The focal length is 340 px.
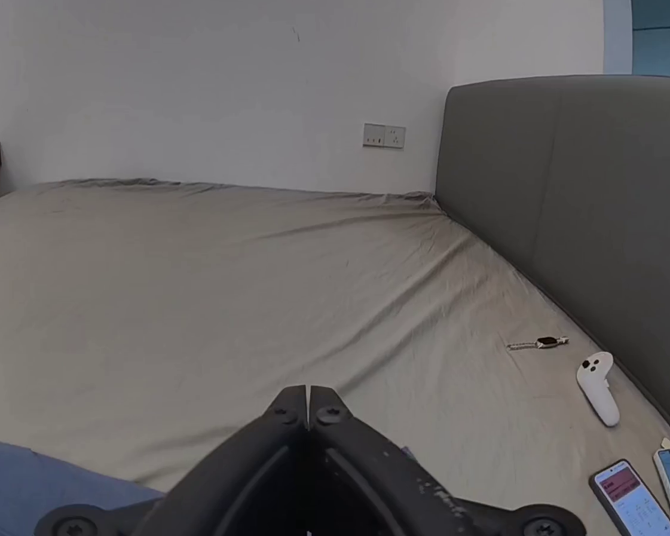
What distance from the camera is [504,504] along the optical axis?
0.275 meters

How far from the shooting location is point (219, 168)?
1349 mm

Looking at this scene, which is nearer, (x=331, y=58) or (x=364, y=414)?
(x=364, y=414)

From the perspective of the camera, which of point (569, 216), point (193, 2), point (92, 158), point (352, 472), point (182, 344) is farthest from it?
point (92, 158)

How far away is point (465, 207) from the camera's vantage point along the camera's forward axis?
111.0 cm

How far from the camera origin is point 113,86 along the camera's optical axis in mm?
1134

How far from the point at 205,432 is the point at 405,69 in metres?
1.409

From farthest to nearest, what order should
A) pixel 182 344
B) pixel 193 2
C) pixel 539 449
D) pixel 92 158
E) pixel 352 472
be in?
pixel 92 158 → pixel 193 2 → pixel 182 344 → pixel 539 449 → pixel 352 472

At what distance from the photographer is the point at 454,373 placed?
1.525 feet

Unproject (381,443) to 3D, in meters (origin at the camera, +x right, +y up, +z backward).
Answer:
(0.012, -0.043, -0.077)

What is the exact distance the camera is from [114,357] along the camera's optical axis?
0.410 m

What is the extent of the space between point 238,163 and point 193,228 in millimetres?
564

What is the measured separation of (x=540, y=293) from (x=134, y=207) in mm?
1232

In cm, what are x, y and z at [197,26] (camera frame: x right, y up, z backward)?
(-55.5, 98.3, -107.3)

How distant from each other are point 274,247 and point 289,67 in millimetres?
838

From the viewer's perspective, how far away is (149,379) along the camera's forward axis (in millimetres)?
390

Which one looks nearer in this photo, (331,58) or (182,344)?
(182,344)

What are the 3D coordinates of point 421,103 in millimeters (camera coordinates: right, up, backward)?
(374, 685, -1291)

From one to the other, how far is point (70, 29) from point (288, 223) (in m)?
1.436

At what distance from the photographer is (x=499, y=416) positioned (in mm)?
389

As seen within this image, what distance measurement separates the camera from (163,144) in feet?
4.184

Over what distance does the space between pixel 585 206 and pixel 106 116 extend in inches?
68.43

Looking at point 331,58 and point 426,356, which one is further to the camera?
point 331,58
